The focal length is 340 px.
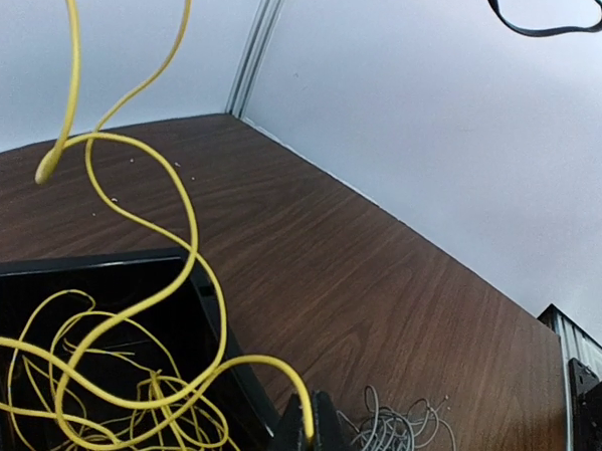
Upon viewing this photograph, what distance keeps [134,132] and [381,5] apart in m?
0.431

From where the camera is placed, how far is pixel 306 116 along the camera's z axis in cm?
59.5

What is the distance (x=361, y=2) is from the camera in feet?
1.554

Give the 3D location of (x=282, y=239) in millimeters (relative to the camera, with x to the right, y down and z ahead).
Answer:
(-19, 15, 360)

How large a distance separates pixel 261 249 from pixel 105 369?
0.191 m

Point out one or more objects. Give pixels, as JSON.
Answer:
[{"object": "tray", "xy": [87, 325]}]

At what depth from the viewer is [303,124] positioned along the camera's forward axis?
0.603m

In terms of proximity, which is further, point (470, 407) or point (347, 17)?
point (347, 17)

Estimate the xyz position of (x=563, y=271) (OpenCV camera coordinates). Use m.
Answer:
(0.422, 0.073, 0.429)

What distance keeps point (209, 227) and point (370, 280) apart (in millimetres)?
178

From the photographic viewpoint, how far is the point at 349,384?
0.786 feet

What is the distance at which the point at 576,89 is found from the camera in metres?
0.344

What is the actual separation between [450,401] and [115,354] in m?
0.271

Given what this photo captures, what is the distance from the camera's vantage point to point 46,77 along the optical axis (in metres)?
0.319

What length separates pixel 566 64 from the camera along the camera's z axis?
13.40 inches

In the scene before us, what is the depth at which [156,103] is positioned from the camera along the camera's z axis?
1.645 ft

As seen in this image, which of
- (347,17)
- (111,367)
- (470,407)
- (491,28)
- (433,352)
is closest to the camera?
(111,367)

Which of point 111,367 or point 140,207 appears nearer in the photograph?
point 111,367
